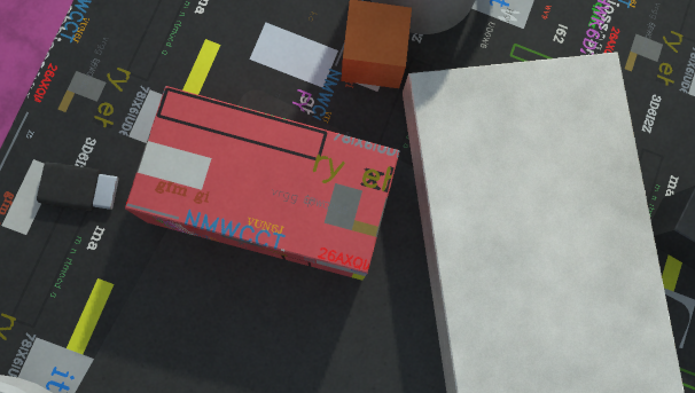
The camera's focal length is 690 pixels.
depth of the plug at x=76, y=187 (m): 0.438
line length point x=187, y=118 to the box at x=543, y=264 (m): 0.224
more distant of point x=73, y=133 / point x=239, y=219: point x=73, y=133
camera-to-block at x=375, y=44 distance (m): 0.431
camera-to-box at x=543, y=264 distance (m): 0.408
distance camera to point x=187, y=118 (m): 0.403
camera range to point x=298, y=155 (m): 0.401
